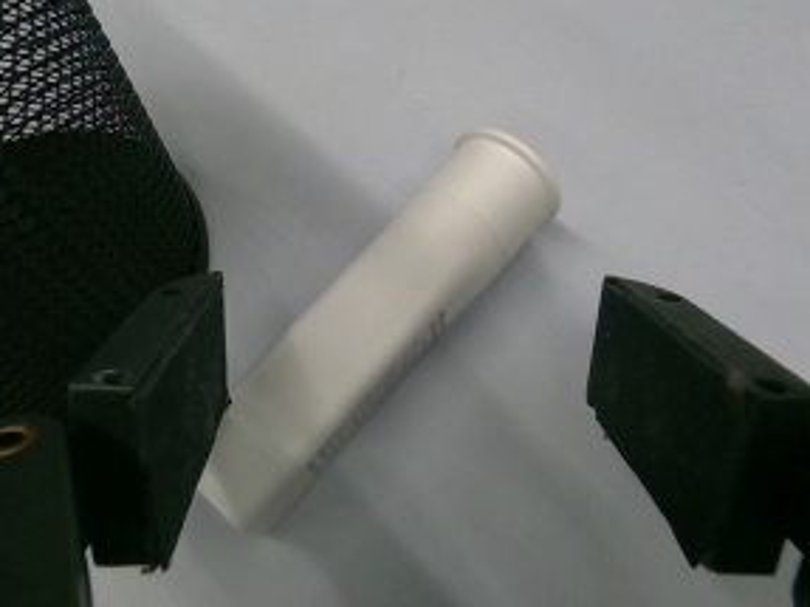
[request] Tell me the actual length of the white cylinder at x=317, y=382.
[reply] 90 millimetres
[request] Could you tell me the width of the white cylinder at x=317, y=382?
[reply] 21 millimetres
